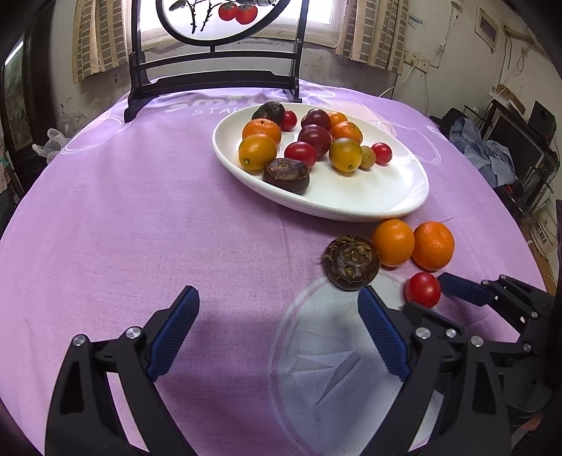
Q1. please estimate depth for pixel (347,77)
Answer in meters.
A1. 0.858 m.

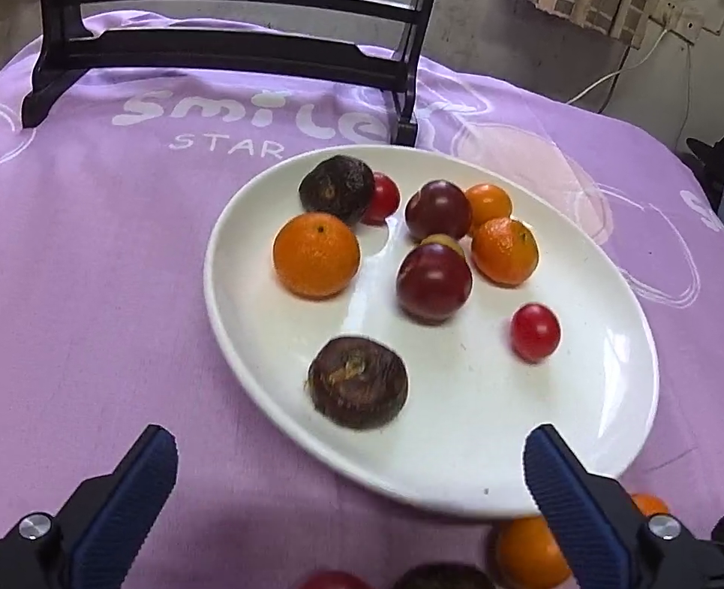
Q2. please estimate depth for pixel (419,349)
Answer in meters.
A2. 0.235 m.

